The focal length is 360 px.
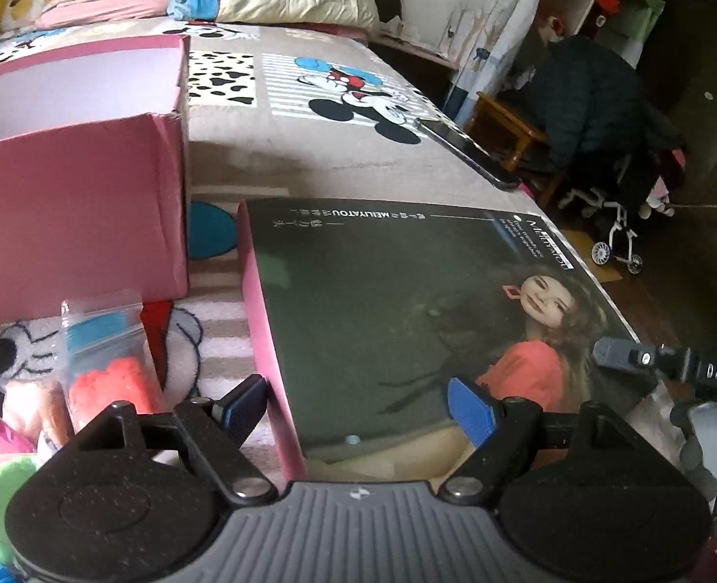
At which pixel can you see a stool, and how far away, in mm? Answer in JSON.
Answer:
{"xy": [525, 128], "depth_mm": 1192}

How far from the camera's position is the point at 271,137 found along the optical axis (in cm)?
33.9

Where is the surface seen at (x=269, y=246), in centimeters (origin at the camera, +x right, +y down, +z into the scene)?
(-4.7, -2.3, 18.5)

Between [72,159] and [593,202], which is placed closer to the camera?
[72,159]

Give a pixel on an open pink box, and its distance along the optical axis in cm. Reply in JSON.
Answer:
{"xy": [76, 199], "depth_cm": 10.9}

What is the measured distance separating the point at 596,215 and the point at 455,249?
7.008 feet

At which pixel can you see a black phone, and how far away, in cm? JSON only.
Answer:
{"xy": [468, 150], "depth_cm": 46.9}

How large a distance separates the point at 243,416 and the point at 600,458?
0.342 ft

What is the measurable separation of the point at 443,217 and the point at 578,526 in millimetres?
237

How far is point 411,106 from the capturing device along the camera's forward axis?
1.874ft

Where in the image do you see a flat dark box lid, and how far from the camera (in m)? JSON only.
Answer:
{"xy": [410, 310], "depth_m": 0.184}

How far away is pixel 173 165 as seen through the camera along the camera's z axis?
12.5cm

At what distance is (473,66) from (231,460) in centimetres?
177.5

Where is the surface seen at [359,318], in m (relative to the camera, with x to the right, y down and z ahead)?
(0.001, 0.013, 0.171)

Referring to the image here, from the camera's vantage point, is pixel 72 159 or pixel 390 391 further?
pixel 390 391

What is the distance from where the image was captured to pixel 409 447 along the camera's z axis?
0.435 ft

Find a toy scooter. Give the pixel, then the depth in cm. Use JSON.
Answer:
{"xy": [601, 253], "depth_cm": 157.0}

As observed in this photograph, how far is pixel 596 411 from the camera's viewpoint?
8.1 cm

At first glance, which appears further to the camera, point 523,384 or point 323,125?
point 323,125

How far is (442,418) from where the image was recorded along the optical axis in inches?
5.75

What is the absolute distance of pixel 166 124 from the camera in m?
0.11

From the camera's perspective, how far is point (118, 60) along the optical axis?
8.04 inches
